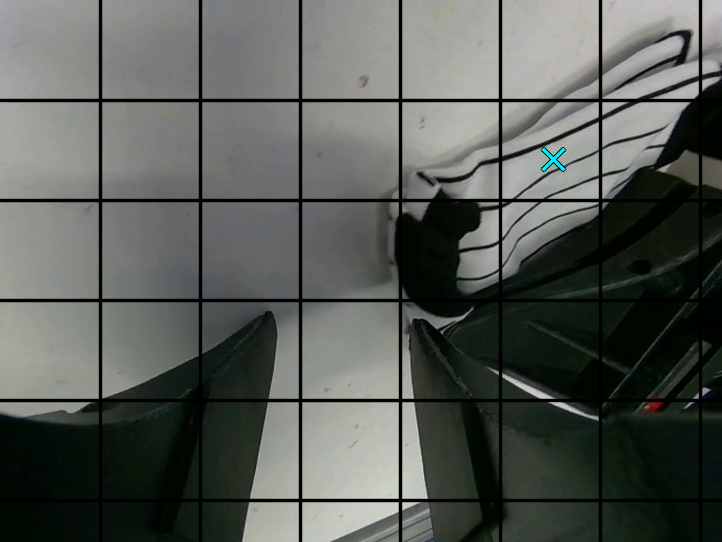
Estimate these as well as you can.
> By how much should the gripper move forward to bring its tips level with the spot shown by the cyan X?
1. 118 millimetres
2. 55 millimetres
2.
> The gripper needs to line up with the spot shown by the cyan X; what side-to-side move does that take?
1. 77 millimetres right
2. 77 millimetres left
1.
